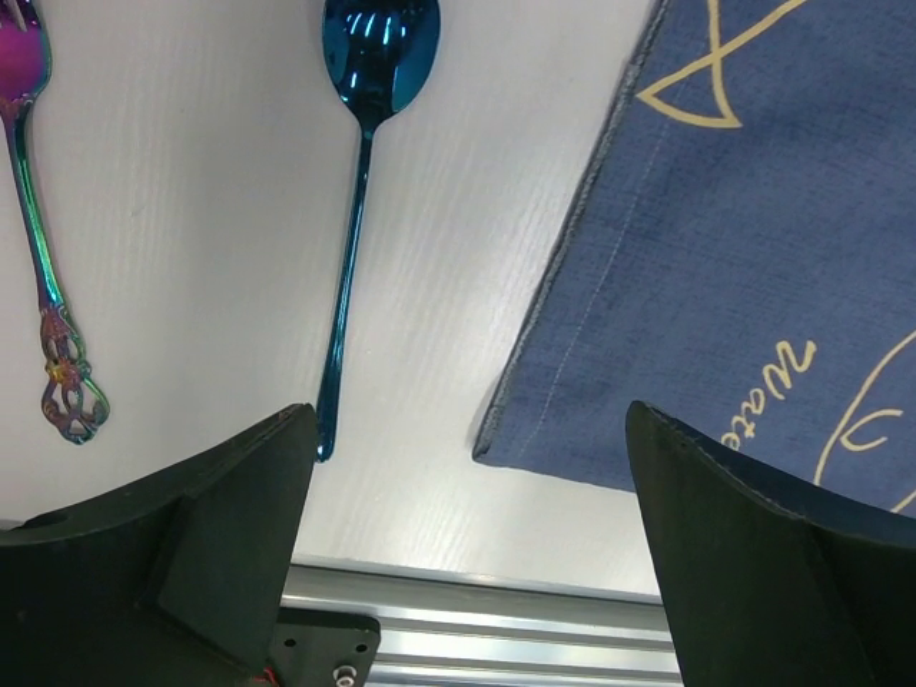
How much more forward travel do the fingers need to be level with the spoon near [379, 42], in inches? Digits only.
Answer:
4.5
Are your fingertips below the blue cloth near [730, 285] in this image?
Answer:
yes
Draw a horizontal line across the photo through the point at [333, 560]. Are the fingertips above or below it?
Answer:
above
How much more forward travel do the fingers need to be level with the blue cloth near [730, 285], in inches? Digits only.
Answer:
4.4
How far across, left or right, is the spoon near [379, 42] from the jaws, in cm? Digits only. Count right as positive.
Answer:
-3.1
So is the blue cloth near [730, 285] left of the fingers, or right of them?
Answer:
right
